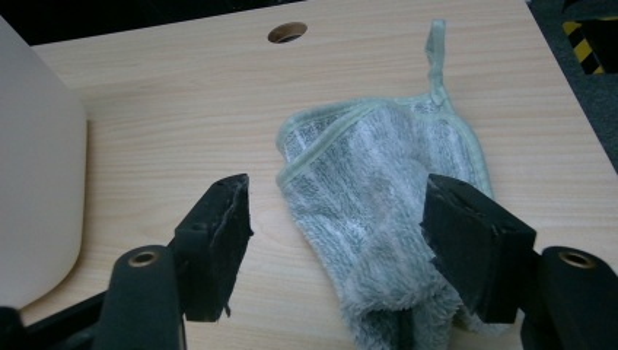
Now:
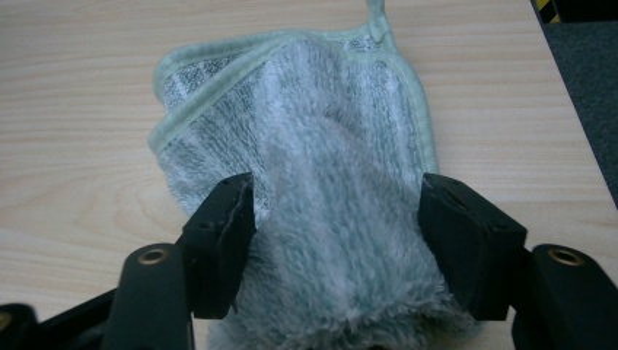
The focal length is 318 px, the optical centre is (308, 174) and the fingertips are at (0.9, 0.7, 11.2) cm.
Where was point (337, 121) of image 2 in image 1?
[419, 162]
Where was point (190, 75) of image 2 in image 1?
[306, 130]
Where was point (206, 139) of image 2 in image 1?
[320, 175]
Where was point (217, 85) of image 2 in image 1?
[327, 137]
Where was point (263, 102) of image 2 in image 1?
[362, 149]
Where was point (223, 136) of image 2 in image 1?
[330, 173]
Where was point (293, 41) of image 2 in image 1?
[378, 107]
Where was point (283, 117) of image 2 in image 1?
[383, 159]
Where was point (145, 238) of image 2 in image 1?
[263, 249]
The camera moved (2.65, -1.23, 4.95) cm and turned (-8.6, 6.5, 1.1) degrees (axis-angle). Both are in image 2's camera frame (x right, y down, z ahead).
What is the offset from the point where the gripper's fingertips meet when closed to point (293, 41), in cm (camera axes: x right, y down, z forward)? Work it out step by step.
Same point in image 1: (378, 107)
Lens distortion: small
Corrected for the turn = (378, 107) rotated by (8.6, -6.5, -1.1) degrees = (341, 56)
Parallax in x = 341 − 293 = 48 px
Pixels from centre = 341 − 308 = 33 px
Depth = (focal length × move right − pixels from centre × move ahead) ÷ parallax = (318 × 2.65 − 33 × 4.95) ÷ 48 = (842.7 − 163.35) ÷ 48 = 679.35 ÷ 48 = 14.2 cm
Right of the camera = (x − centre x) × depth ÷ focal length = (293 − 308) × 14.2 ÷ 318 = -0.7 cm
Down from the camera = (y − centre y) × depth ÷ focal length = (41 − 174) × 14.2 ÷ 318 = -5.9 cm
Offset = (right, down, depth) − fingertips = (-0.7, -5.9, 14.2) − (0.9, 0.7, 11.2) = (-1.6, -6.6, 3.0) cm
Is that point where the fingertips would close? no
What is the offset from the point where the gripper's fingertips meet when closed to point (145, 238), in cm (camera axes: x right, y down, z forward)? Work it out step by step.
Same point in image 1: (263, 249)
Lens distortion: small
Corrected for the turn = (263, 249) rotated by (8.6, -6.5, -1.1) degrees = (228, 202)
Parallax in x = 228 − 145 = 83 px
Pixels from centre = 228 − 308 = -80 px
Depth = (focal length × move right − pixels from centre × move ahead) ÷ parallax = (318 × 2.65 − (-80) × 4.95) ÷ 83 = (842.7 − (-396)) ÷ 83 = 1238.7 ÷ 83 = 14.9 cm
Right of the camera = (x − centre x) × depth ÷ focal length = (145 − 308) × 14.9 ÷ 318 = -7.6 cm
Down from the camera = (y − centre y) × depth ÷ focal length = (238 − 174) × 14.9 ÷ 318 = 3.0 cm
Offset = (right, down, depth) − fingertips = (-7.6, 3.0, 14.9) − (0.9, 0.7, 11.2) = (-8.5, 2.3, 3.7) cm
Is that point where the fingertips would close? no
